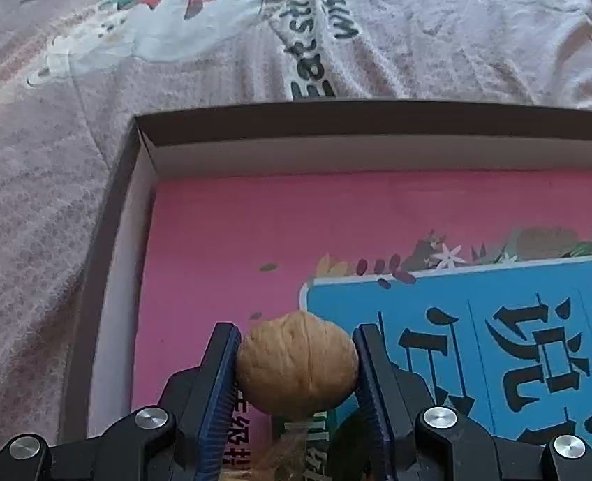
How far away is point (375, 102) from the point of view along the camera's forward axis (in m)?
0.162

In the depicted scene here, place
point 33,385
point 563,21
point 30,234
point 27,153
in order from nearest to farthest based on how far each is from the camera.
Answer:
point 33,385
point 30,234
point 27,153
point 563,21

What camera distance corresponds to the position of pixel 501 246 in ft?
0.513

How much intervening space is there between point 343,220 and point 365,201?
13mm

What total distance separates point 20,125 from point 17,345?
5.07 inches

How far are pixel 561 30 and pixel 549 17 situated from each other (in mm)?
18

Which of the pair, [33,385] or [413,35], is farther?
[413,35]

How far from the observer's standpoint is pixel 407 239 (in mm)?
159

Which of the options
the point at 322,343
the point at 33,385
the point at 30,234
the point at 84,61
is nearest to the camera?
the point at 322,343

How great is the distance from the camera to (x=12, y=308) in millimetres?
139

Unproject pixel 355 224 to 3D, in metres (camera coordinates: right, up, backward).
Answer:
(0.023, 0.006, -0.163)

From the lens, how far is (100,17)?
0.827 feet

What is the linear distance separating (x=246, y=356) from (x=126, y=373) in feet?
0.169

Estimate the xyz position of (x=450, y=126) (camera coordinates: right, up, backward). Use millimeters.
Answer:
(64, 47, -167)

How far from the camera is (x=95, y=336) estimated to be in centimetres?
11.8

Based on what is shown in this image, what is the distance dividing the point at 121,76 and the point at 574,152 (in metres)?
0.240

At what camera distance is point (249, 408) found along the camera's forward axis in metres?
0.127

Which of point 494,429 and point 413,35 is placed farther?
point 413,35

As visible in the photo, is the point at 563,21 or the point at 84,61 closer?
the point at 84,61

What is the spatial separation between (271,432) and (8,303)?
111 mm

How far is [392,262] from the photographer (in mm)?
154

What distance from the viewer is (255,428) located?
0.407 feet

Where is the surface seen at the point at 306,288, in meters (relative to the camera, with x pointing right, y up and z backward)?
(0.003, -0.017, -0.149)
